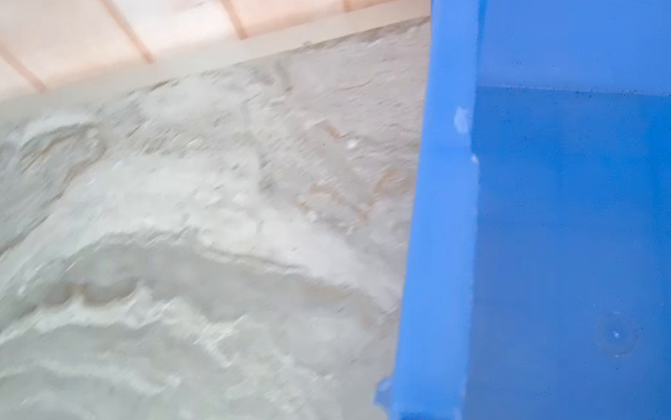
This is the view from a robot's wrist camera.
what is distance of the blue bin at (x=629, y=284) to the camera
That's 153 millimeters.

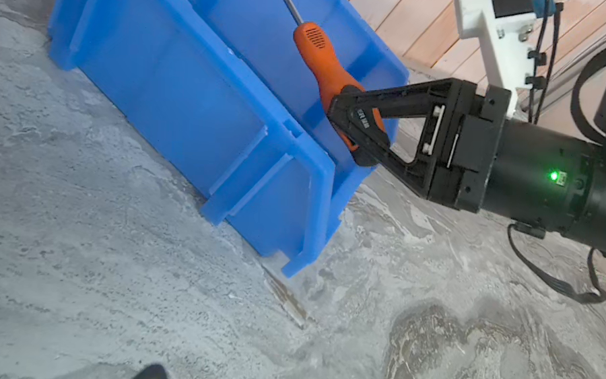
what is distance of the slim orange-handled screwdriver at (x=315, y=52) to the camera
That's 281 millimeters.

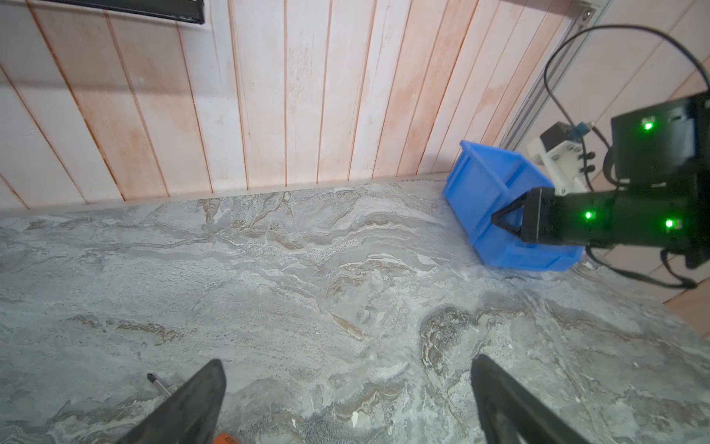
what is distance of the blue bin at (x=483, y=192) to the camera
That's 440 millimeters.

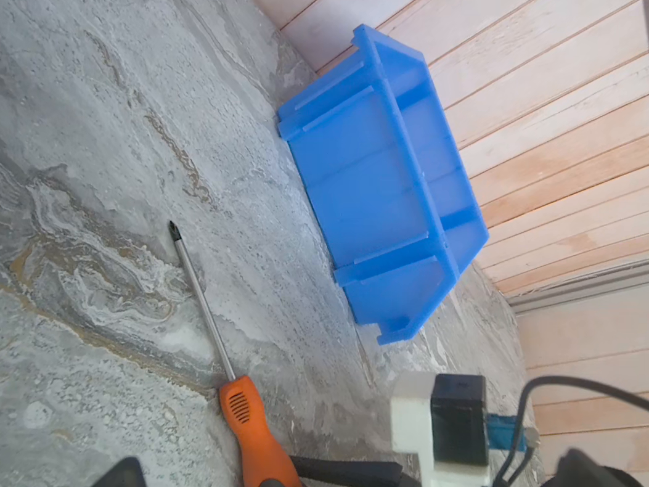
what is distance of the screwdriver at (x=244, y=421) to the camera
That's 244 millimeters.

